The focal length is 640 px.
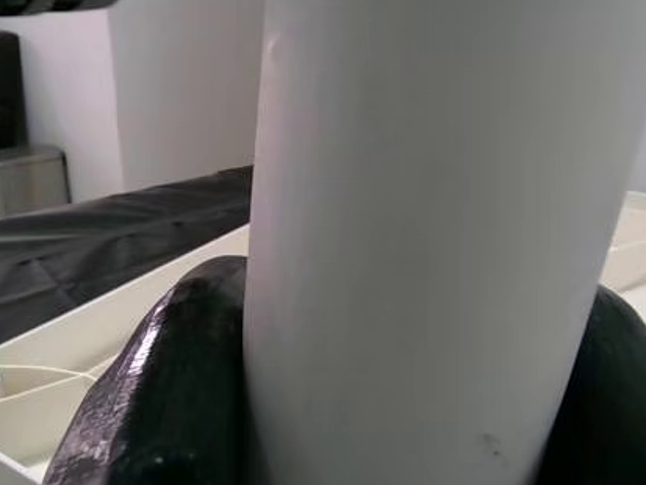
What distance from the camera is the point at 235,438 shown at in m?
0.067

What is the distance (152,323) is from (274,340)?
1.4 centimetres

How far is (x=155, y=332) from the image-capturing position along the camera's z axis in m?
0.067

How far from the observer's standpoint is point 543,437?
0.068 meters

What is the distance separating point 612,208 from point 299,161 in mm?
30

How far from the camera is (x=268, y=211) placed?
6.4 centimetres

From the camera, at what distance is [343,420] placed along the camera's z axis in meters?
0.062

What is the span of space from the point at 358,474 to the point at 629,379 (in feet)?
0.094

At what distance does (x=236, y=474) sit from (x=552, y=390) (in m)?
0.035

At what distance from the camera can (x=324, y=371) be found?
2.43 inches

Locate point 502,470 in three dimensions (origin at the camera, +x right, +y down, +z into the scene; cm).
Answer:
(1.9, 2.3, 6.6)

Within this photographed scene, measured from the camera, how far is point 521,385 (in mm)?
62

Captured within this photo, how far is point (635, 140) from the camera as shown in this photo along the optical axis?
59 millimetres

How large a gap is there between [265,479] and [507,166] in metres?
0.042

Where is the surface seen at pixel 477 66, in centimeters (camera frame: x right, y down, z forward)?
(1.3, -1.5, 5.3)

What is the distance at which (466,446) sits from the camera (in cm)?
6.3

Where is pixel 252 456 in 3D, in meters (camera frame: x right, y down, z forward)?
(-0.008, 0.023, 0.069)

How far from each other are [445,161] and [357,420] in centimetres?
2.6
